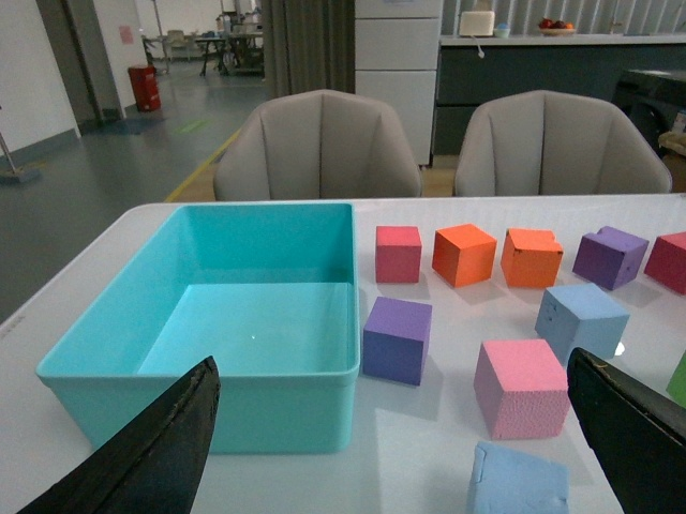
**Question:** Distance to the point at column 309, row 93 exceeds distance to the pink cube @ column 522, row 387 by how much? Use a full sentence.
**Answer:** The distance from the camera to the point at column 309, row 93 exceeds that to the pink cube @ column 522, row 387 by 71.3 cm.

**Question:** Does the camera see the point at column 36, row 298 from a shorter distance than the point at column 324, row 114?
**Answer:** yes

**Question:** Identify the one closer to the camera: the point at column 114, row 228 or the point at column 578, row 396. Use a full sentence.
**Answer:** Of the point at column 578, row 396 and the point at column 114, row 228, the one nearer the lens is the point at column 578, row 396.

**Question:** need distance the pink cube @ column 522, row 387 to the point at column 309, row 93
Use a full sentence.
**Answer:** The distance separating the pink cube @ column 522, row 387 and the point at column 309, row 93 is roughly 91.0 cm.

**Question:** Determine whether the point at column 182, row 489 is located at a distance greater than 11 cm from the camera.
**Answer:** no

